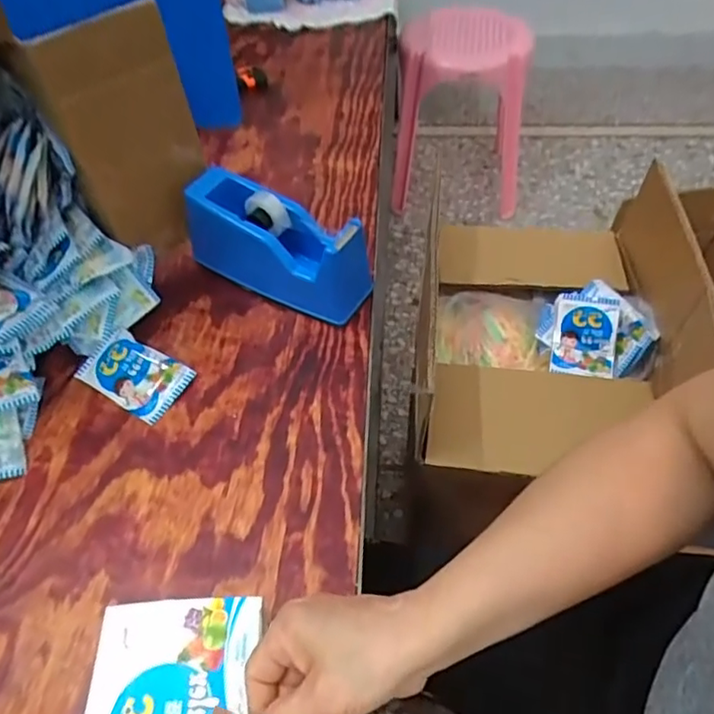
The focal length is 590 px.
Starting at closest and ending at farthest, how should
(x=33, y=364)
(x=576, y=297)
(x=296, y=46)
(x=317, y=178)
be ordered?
(x=33, y=364) → (x=576, y=297) → (x=317, y=178) → (x=296, y=46)

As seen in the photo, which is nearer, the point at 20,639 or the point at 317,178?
the point at 20,639

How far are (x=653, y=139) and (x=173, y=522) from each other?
215.9 cm

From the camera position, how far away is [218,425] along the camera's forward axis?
0.566 metres

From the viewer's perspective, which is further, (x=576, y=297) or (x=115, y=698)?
(x=576, y=297)

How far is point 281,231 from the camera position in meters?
0.636

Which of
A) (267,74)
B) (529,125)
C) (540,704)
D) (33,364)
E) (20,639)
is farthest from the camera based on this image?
(529,125)

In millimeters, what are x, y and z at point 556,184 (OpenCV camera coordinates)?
(668, -576, 1978)

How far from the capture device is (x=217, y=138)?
930mm

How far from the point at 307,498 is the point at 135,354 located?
0.239 metres

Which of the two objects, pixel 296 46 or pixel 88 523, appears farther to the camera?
pixel 296 46

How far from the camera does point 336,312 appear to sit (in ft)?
2.071

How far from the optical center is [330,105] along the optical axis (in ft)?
3.293

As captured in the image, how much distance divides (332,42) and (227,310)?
790 millimetres

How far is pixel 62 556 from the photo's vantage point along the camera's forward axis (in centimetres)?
48.9

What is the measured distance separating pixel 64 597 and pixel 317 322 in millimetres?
343

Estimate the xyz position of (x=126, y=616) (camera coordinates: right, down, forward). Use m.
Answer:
(-0.150, 0.170, 0.387)

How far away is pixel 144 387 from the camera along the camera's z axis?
0.588 m

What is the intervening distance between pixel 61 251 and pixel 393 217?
4.472 feet

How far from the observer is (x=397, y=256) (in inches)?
69.22

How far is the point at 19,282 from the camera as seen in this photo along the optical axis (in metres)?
0.594

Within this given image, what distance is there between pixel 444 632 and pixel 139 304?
0.468m

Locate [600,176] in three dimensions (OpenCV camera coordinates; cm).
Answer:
(81.3, -60.3, 197.4)
